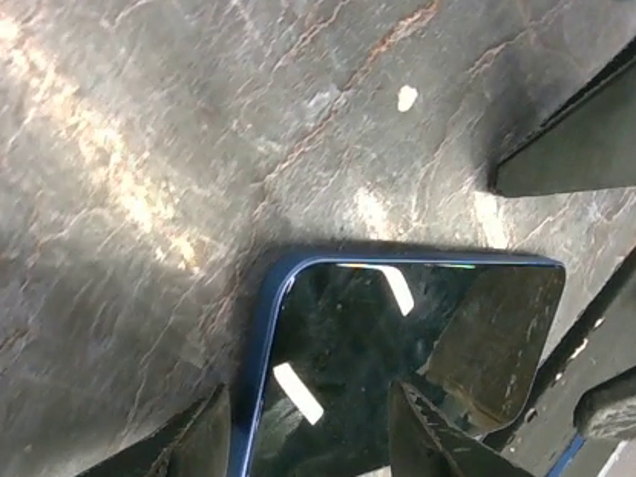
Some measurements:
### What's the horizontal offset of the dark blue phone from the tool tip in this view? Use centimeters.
1.2 cm right

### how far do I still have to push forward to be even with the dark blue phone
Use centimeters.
~2.0 cm

